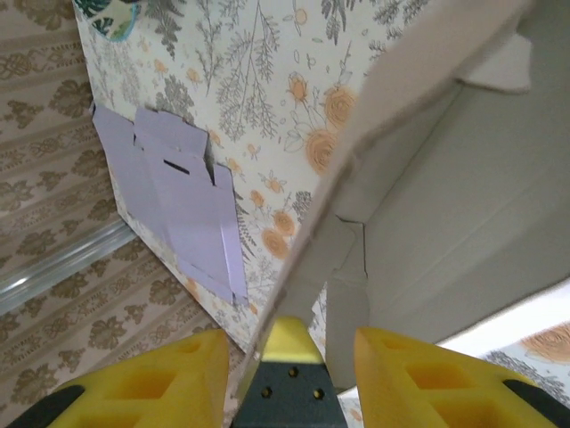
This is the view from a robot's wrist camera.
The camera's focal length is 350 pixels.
* **more distant of the surface at (273, 53) / the surface at (56, 309):** the surface at (56, 309)
* **depth at the surface at (297, 380):** 18.2 cm
* **the surface at (289, 330) depth (from camera):** 20.3 cm
* **the surface at (234, 168) depth (from camera):** 36.9 cm
* **the surface at (19, 229) camera depth:** 61.8 cm
* **dist the surface at (212, 341) to the surface at (289, 330):** 12.8 cm
* **the surface at (212, 341) depth from viewpoint:** 8.2 cm
* **the surface at (56, 309) / the surface at (297, 380) distance:** 70.3 cm
